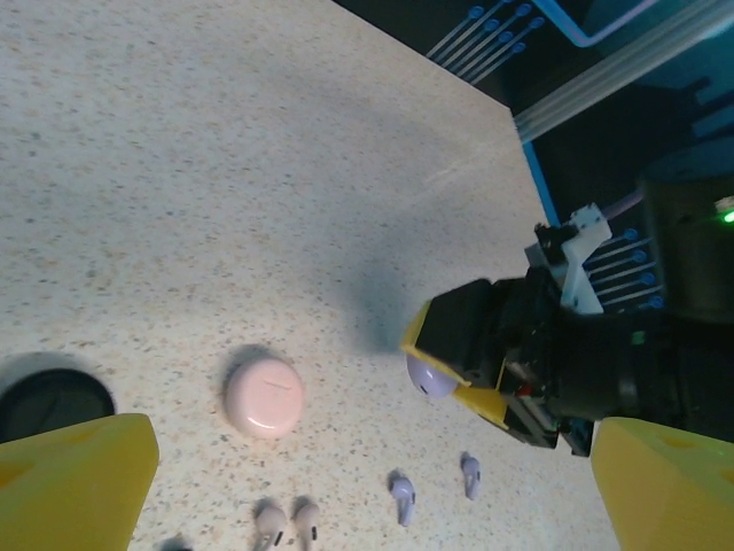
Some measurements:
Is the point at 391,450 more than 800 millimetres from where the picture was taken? no
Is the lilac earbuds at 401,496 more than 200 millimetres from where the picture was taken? yes
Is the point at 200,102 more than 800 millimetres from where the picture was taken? no
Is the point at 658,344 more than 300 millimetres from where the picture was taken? no
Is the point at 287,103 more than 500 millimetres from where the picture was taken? no
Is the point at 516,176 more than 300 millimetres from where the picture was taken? yes
